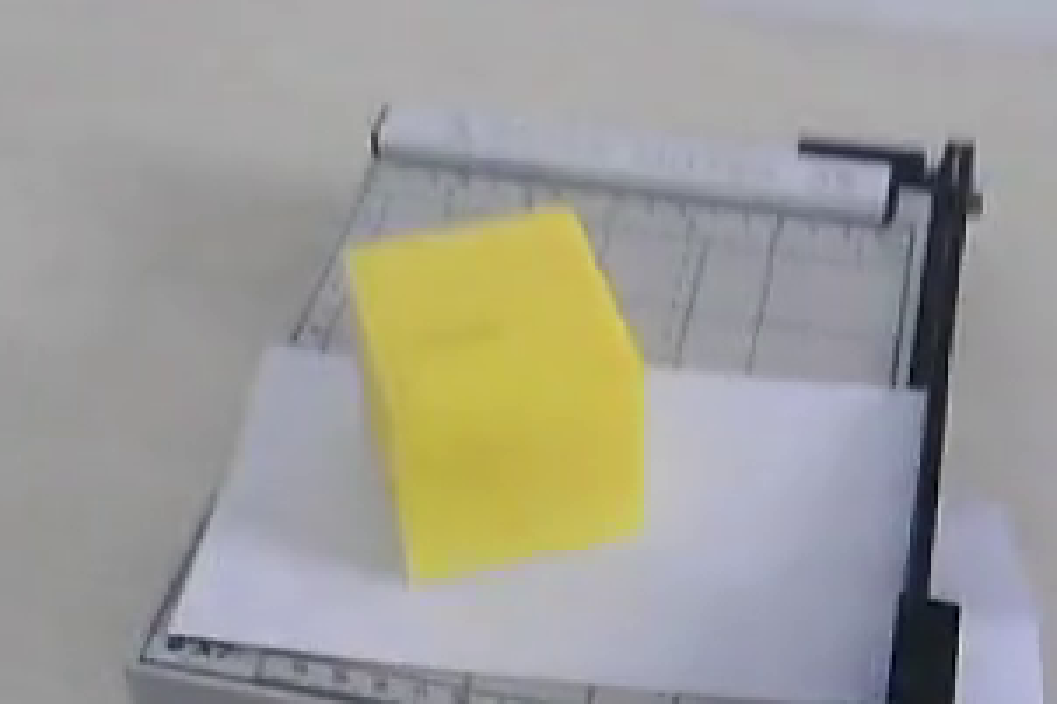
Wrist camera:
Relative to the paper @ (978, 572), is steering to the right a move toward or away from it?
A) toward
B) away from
A
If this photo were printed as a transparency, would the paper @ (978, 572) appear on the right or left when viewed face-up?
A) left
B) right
B
